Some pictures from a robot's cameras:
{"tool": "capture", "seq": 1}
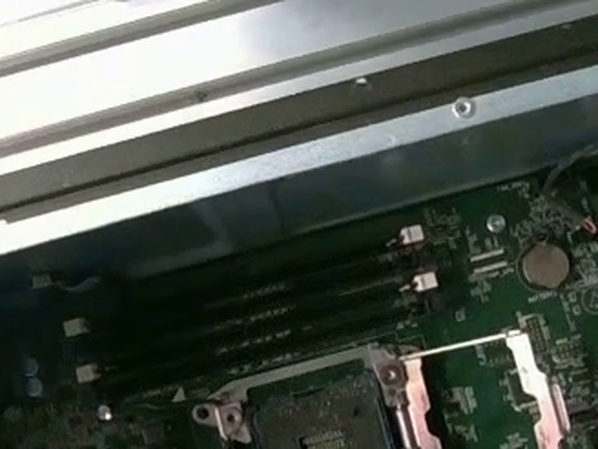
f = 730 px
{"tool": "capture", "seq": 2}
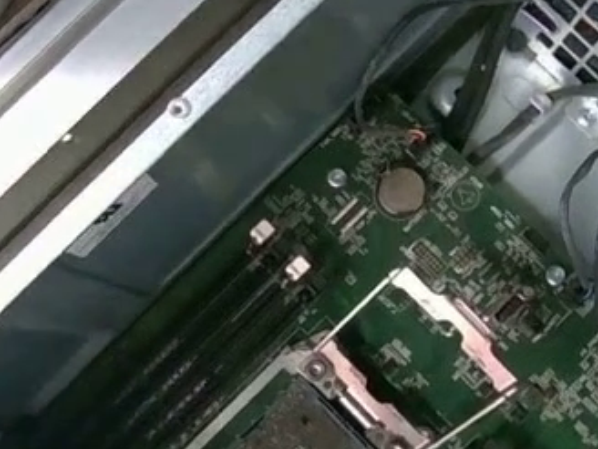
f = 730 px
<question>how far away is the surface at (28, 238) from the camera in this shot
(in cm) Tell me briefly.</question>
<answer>Looks like 16 cm.</answer>
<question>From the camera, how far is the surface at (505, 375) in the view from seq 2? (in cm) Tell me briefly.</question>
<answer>Maybe 29 cm.</answer>
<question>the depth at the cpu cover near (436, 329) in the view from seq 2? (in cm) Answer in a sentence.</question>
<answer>I'd say 30 cm.</answer>
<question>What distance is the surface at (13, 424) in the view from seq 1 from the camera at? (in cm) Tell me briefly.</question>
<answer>Roughly 31 cm from the viewpoint.</answer>
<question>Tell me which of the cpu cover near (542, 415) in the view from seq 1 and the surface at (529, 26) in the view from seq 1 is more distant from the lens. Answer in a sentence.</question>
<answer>The surface at (529, 26) in the view from seq 1 is farther.</answer>
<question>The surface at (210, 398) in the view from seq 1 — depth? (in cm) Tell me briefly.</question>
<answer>Close to 31 cm.</answer>
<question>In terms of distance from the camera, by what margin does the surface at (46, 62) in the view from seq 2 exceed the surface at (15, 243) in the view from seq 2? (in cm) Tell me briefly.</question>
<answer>19 cm behind.</answer>
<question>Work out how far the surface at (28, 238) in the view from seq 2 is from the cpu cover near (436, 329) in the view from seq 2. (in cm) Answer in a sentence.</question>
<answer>I get 19 cm.</answer>
